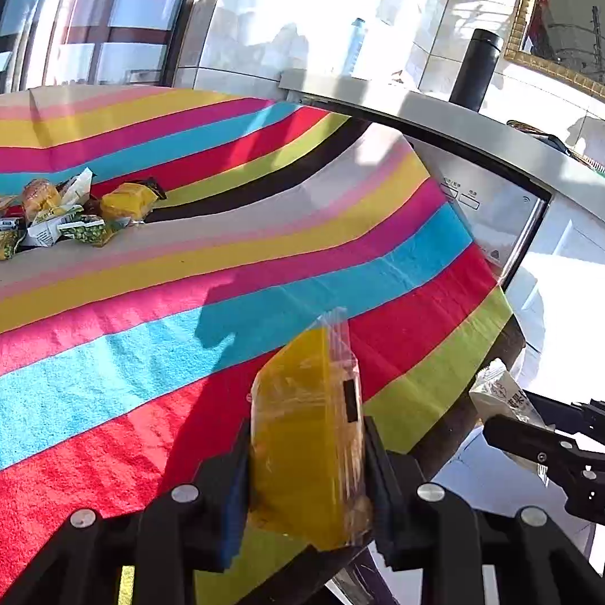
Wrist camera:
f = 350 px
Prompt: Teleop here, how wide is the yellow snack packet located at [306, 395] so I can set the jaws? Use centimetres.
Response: Somewhere near 3.4 cm.

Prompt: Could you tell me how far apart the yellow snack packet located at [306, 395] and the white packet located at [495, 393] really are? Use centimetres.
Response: I'd say 14.3 cm.

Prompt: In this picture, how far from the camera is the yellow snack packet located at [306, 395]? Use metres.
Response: It's roughly 0.103 m from the lens.

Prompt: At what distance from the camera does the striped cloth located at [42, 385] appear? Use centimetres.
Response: Its depth is about 15.7 cm.

